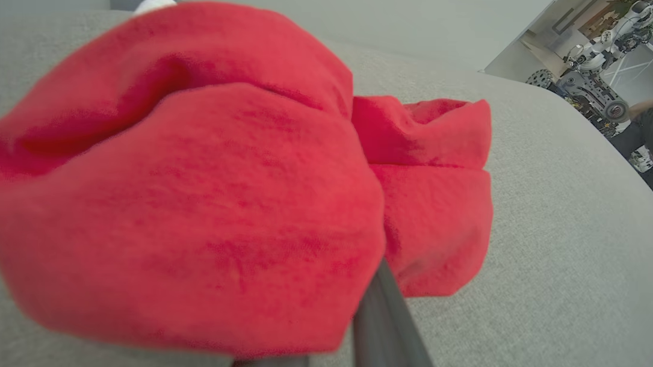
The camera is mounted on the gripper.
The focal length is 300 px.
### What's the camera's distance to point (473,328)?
About 158 millimeters.

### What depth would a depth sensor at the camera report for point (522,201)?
About 256 millimeters.

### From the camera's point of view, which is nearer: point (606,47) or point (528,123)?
Point (528,123).

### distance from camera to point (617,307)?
About 239 millimeters.

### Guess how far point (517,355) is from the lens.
About 163 millimeters.

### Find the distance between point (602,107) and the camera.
About 1789 millimeters.

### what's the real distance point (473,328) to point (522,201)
About 147 millimeters.

